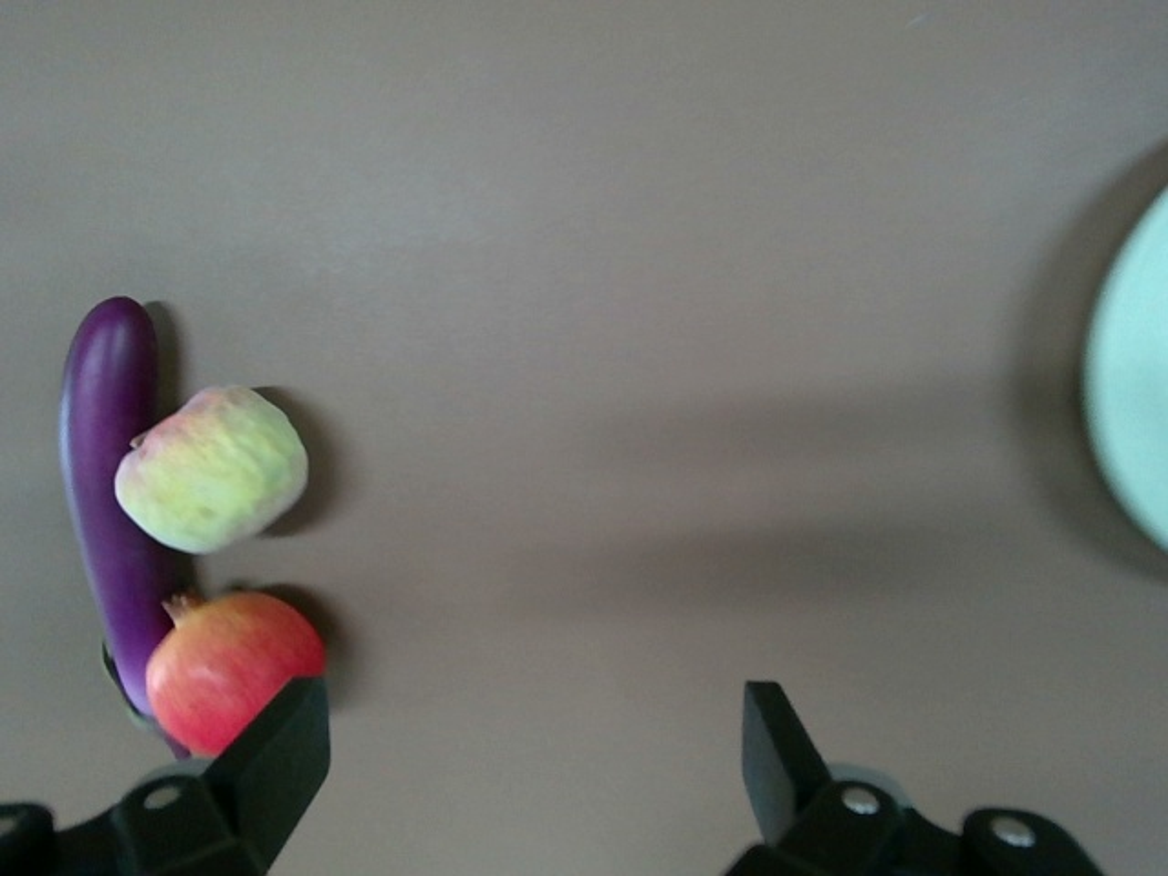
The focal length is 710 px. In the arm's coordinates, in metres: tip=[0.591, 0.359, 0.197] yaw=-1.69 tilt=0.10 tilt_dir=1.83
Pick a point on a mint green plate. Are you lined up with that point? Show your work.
Mint green plate: pixel (1125, 356)
Going straight down, the gripper lands at: (599, 497)
Gap right in the picture ≈ 0.241 m
Gap up in the picture ≈ 0.071 m
Picture right, in the arm's axes = (cos(yaw), sin(yaw)) = (cos(-1.69), sin(-1.69)) = (-0.119, -0.993)
Picture up, in the arm's axes = (-sin(yaw), cos(yaw)) = (0.993, -0.119)
Move = gap right × picture right + gap up × picture up = 0.241 × (-0.119, -0.993) + 0.071 × (0.993, -0.119) = (0.042, -0.248) m
New position = tip + move = (0.591, 0.359) + (0.042, -0.248) = (0.633, 0.111) m
Distance to move = √(0.042² + (-0.248)²) = 0.252 m
Lined up (within 0.02 m)? 0.252 ≥ 0.02, so no
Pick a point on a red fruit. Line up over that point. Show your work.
Red fruit: pixel (232, 648)
Going straight down, the gripper lands at: (599, 497)
Gap right in the picture ≈ -0.167 m
Gap up in the picture ≈ -0.060 m
Picture right, in the arm's axes = (cos(yaw), sin(yaw)) = (cos(-1.69), sin(-1.69)) = (-0.119, -0.993)
Picture up, in the arm's axes = (-sin(yaw), cos(yaw)) = (0.993, -0.119)
Move = gap right × picture right + gap up × picture up = -0.167 × (-0.119, -0.993) + (-0.060) × (0.993, -0.119) = (-0.040, 0.173) m
New position = tip + move = (0.591, 0.359) + (-0.040, 0.173) = (0.551, 0.532) m
Distance to move = √((-0.040)² + 0.173²) = 0.178 m
Lined up to begin with (within 0.02 m)? 0.178 ≥ 0.02, so no
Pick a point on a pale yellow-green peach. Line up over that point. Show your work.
Pale yellow-green peach: pixel (205, 482)
Going straight down, the gripper lands at: (599, 497)
Gap right in the picture ≈ -0.167 m
Gap up in the picture ≈ 0.020 m
Picture right, in the arm's axes = (cos(yaw), sin(yaw)) = (cos(-1.69), sin(-1.69)) = (-0.119, -0.993)
Picture up, in the arm's axes = (-sin(yaw), cos(yaw)) = (0.993, -0.119)
Move = gap right × picture right + gap up × picture up = -0.167 × (-0.119, -0.993) + 0.020 × (0.993, -0.119) = (0.040, 0.163) m
New position = tip + move = (0.591, 0.359) + (0.040, 0.163) = (0.631, 0.522) m
Distance to move = √(0.040² + 0.163²) = 0.168 m
Lined up to begin with (within 0.02 m)? 0.168 ≥ 0.02, so no
